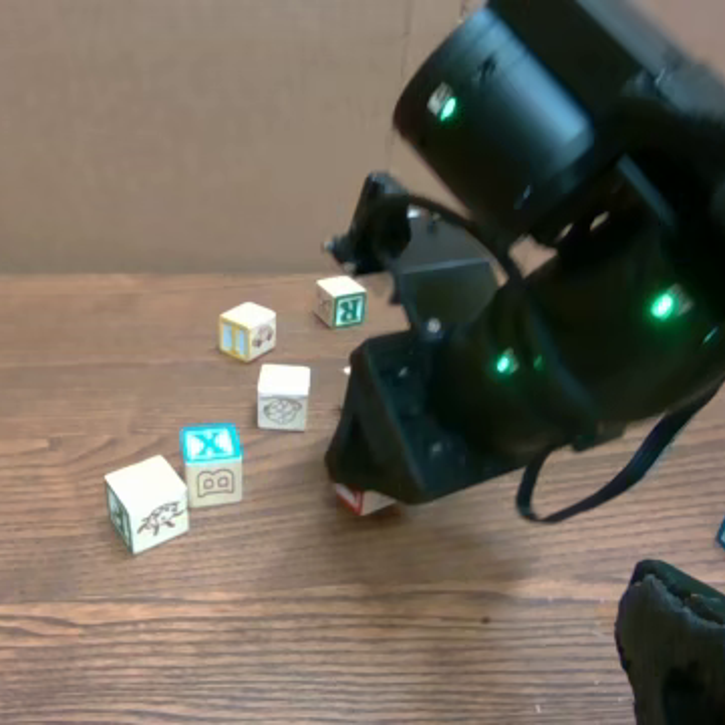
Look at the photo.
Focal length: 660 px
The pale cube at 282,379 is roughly three centimetres across.
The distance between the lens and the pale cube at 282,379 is forty centimetres.
